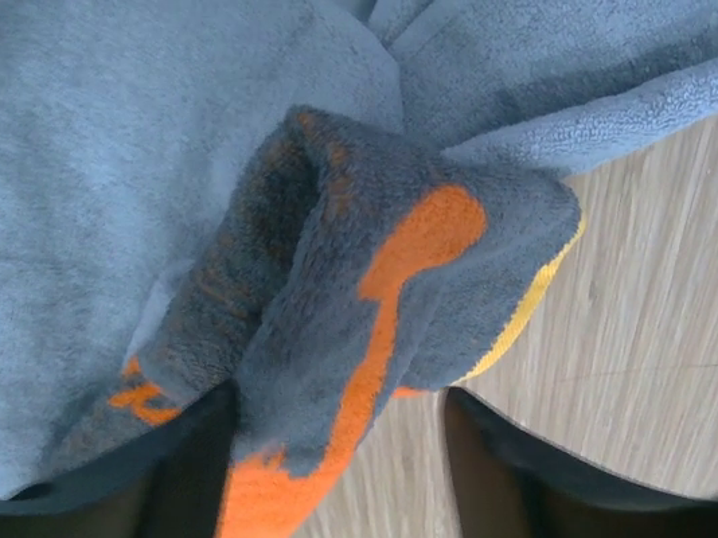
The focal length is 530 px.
Input: How far forward is the grey towel at x=86, y=162, measured from the fingertips along where the gripper points in inches?
Output: About 2.6 inches along the axis.
Input: how far left-right is the grey towel at x=86, y=162 relative to the hand
Measure in inches.
Output: Roughly 3.2 inches left for the grey towel at x=86, y=162.
